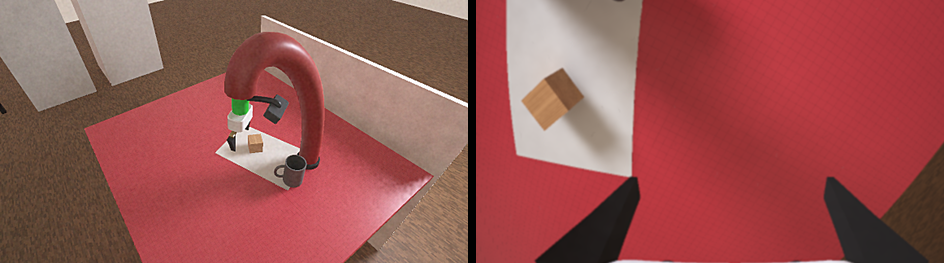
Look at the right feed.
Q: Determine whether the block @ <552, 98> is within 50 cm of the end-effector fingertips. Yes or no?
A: Yes
